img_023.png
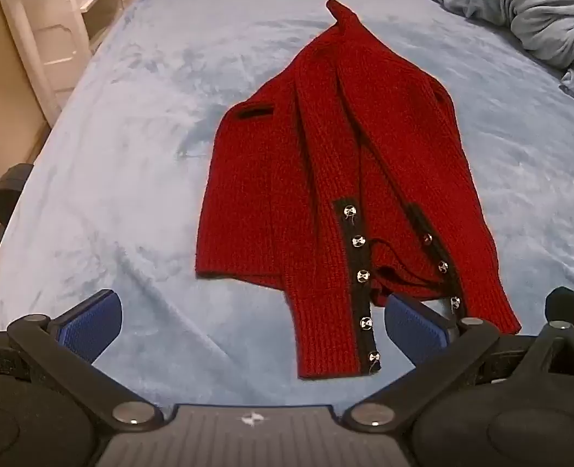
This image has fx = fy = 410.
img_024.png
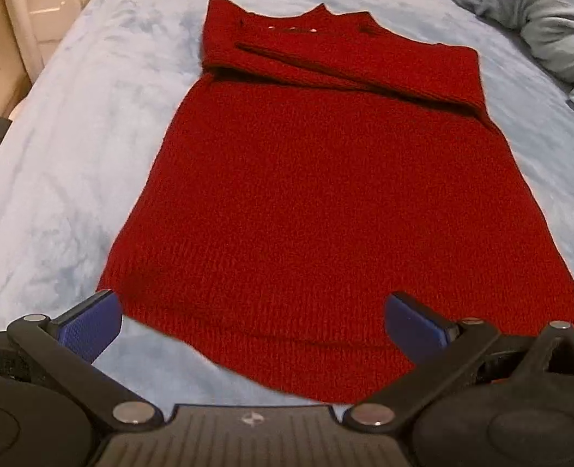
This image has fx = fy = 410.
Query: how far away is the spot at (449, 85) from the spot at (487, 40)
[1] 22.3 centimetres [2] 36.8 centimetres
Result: 2
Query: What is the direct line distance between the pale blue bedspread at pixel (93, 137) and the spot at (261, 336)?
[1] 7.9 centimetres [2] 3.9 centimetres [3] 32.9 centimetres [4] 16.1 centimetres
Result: 3
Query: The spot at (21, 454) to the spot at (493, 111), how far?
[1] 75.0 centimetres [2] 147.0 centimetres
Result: 1
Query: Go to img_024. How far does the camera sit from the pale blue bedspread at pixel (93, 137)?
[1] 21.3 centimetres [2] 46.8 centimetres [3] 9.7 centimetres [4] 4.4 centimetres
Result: 2
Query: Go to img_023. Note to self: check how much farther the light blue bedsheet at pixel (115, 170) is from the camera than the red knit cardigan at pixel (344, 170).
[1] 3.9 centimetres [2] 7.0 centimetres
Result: 2
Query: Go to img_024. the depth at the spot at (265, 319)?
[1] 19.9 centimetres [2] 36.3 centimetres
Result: 2
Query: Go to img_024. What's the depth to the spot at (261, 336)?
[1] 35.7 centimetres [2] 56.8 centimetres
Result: 1
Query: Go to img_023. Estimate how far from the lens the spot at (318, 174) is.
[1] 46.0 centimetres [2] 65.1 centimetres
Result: 1
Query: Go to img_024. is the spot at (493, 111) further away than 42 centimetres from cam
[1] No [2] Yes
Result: 2
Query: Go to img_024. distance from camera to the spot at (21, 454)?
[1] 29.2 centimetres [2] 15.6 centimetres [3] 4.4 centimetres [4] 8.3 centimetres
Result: 3
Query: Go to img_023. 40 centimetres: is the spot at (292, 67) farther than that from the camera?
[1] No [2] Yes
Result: 2
